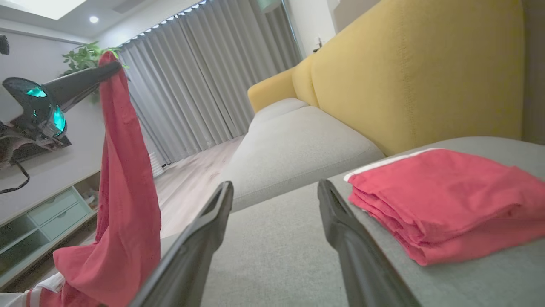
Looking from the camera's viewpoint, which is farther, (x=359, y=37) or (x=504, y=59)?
(x=359, y=37)

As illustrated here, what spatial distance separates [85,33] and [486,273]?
4.499 metres

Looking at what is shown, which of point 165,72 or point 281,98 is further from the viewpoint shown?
point 165,72

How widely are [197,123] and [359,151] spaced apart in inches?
137.57

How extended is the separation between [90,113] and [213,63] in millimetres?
1856

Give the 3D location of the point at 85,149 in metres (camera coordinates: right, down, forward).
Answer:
(-2.288, -0.274, 2.496)

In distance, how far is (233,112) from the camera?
11.674ft

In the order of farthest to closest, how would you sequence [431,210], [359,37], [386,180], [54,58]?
[54,58], [359,37], [386,180], [431,210]

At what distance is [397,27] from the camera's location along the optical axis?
1.467ft

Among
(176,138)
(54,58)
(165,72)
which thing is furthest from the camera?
(176,138)

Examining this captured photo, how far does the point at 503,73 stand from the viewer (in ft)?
1.417

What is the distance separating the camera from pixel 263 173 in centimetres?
64.1

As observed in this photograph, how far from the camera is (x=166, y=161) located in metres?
3.850

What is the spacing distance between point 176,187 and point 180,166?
3.532 ft

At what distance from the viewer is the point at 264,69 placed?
3.330m

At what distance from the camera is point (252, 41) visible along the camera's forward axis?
10.458ft

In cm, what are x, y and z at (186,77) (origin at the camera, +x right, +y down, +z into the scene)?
(-139.2, -151.0, 336.5)

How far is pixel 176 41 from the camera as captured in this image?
3180mm

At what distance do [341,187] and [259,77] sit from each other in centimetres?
339.3

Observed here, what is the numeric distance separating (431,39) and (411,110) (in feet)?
0.493

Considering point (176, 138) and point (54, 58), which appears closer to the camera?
point (54, 58)

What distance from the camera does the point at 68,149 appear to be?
231.0cm

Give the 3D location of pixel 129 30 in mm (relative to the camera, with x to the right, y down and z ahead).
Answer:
(-2155, -2114, 3045)
